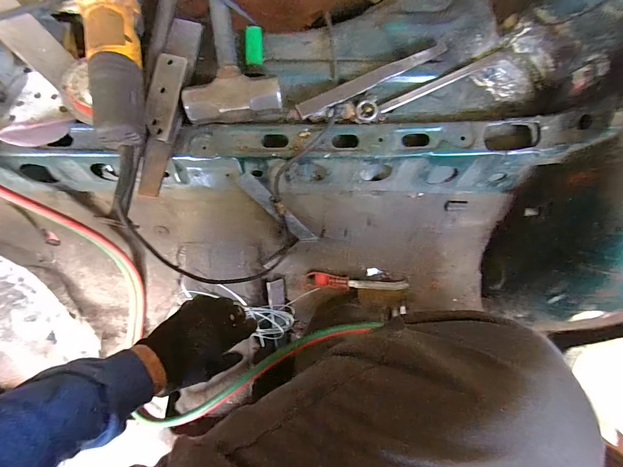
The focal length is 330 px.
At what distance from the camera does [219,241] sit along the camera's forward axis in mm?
618

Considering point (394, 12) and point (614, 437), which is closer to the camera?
point (394, 12)

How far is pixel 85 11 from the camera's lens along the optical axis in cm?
41.5

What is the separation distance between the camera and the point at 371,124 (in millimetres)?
479

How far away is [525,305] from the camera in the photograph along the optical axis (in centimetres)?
59.6

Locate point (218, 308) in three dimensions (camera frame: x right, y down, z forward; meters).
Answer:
(-0.139, 0.112, 0.499)

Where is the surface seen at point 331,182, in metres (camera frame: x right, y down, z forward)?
(0.032, -0.083, 0.543)

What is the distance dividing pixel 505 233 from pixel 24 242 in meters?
0.882

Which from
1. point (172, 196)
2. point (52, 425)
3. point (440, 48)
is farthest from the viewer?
point (172, 196)

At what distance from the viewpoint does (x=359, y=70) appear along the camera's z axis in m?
0.483

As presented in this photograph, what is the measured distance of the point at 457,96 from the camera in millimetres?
499

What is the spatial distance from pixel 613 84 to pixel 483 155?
153 mm

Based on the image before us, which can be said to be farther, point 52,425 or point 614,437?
point 614,437

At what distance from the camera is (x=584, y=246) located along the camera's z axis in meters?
0.471

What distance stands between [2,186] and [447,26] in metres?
0.703

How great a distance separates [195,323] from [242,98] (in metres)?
0.317

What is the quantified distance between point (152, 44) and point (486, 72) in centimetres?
47.9

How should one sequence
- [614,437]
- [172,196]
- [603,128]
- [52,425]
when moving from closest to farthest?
1. [52,425]
2. [603,128]
3. [172,196]
4. [614,437]

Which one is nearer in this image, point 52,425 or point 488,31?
point 52,425

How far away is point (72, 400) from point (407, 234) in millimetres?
545

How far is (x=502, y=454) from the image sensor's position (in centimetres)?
18.4

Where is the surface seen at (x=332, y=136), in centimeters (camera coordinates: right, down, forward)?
(3.0, -14.0, 48.1)

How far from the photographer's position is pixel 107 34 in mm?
423
